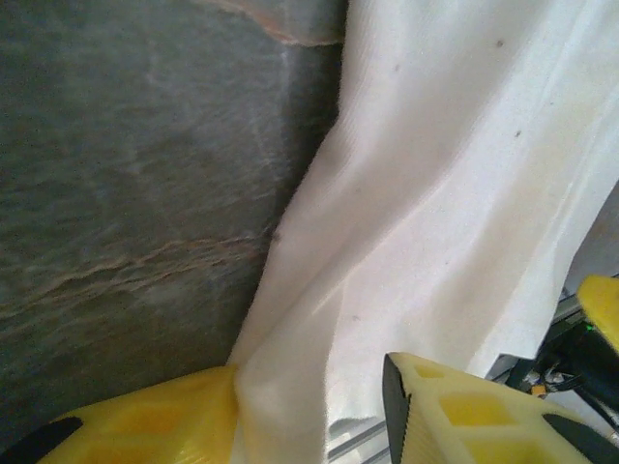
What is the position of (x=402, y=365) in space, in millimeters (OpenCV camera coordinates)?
(22, 29, 83)

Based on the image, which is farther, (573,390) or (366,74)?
(573,390)

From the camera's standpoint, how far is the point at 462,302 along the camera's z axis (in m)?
0.14

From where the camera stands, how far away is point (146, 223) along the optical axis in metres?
0.06

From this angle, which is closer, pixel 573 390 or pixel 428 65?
pixel 428 65

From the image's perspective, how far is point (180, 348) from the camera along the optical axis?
0.267ft

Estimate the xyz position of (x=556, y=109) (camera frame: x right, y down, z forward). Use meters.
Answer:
(0.082, -0.040, 0.123)

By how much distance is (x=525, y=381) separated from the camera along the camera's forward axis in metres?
0.36

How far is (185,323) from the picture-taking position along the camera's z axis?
79 mm

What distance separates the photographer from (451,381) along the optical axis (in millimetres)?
75

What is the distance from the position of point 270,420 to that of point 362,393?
0.05 metres

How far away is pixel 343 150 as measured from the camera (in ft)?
0.25

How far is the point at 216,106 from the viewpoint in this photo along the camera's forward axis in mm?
62

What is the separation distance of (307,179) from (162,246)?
0.03 metres

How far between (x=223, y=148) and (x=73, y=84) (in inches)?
0.94

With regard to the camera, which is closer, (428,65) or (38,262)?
(38,262)

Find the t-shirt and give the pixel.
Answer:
(435, 193)
